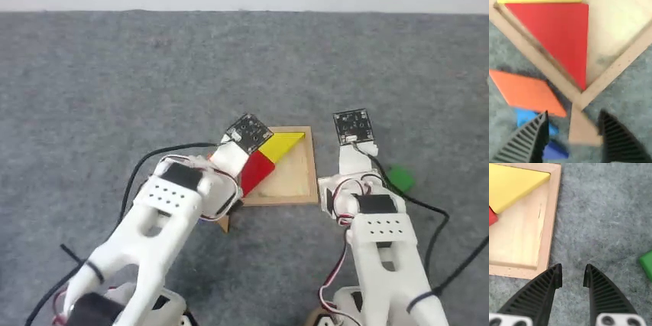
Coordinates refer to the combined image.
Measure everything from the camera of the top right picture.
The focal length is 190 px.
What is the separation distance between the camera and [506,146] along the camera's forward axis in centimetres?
8.8

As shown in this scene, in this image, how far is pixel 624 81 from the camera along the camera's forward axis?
0.15 m

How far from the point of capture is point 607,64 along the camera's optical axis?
0.14 meters

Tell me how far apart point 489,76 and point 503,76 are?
0.03 metres

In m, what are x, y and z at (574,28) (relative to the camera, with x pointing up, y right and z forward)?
(0.039, 0.003, 0.140)

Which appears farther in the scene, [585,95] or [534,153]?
[585,95]

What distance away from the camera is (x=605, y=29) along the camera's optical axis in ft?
0.46

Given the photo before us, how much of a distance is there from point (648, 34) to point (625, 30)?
16 mm

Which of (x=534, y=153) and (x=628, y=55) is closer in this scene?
(x=534, y=153)

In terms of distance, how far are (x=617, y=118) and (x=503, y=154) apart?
0.10 meters

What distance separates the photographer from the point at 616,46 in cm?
14.0

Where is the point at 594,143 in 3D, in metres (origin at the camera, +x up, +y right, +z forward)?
(-0.053, 0.021, 0.163)

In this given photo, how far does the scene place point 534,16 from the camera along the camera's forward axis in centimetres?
14.0

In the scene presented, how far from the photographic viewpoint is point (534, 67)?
0.16 metres

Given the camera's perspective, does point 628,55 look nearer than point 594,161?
Yes

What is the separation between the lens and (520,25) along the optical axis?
0.509 feet

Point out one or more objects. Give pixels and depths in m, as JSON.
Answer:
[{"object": "orange parallelogram", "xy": [526, 93], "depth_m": 0.148}, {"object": "small tan triangle", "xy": [582, 130], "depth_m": 0.159}]

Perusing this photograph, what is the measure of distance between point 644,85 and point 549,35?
0.08m
